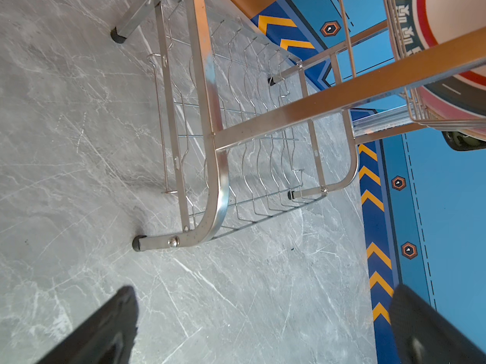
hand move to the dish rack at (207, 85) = 4.3 cm left, 4.0 cm up, 14.2 cm forward
